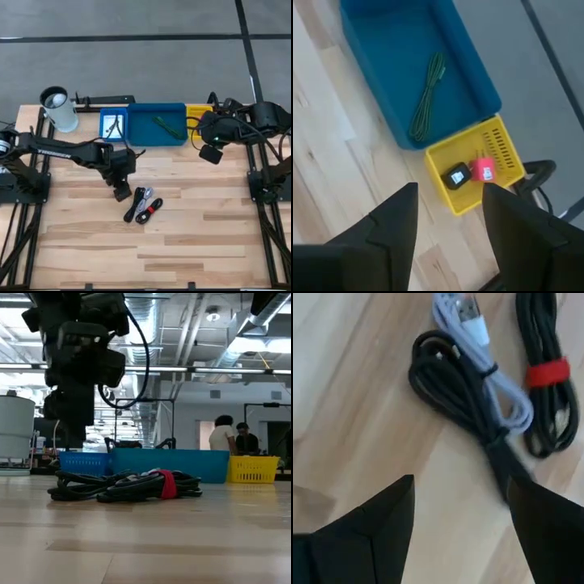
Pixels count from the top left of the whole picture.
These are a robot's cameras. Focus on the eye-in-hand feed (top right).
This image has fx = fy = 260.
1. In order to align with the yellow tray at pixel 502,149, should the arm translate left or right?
Right.
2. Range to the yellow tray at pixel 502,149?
46.7 centimeters.
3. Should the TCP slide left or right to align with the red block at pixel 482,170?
Right.
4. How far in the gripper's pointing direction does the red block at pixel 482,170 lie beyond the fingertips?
31.0 centimeters.
